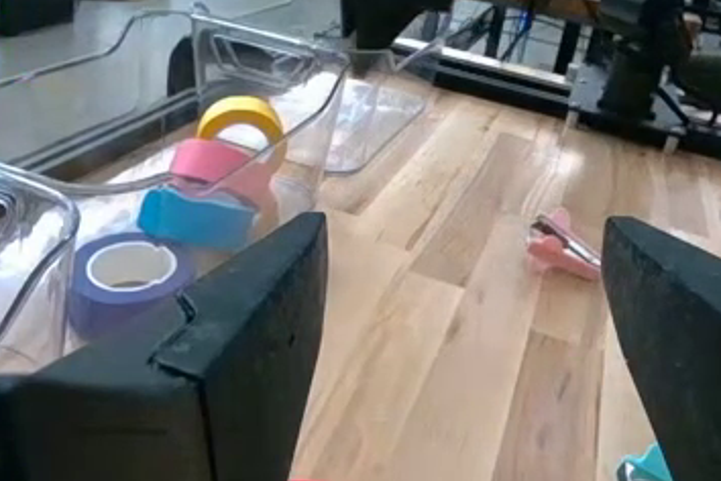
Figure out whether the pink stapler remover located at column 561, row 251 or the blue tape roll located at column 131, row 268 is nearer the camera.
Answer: The blue tape roll
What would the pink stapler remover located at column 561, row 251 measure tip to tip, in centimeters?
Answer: 5 cm
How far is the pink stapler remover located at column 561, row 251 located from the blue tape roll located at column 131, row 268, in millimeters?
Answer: 274 mm
